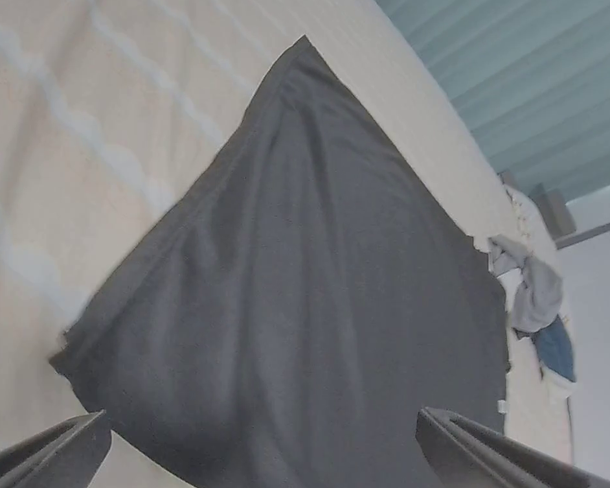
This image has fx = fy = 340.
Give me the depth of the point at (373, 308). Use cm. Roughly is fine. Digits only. 27
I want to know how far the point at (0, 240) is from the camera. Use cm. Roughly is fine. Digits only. 11
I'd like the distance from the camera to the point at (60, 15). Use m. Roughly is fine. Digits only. 0.16
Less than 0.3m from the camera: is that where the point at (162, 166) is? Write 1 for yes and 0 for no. 1
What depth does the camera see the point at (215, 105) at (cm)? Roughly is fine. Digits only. 23
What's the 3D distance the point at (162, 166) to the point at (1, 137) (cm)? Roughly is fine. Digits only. 9
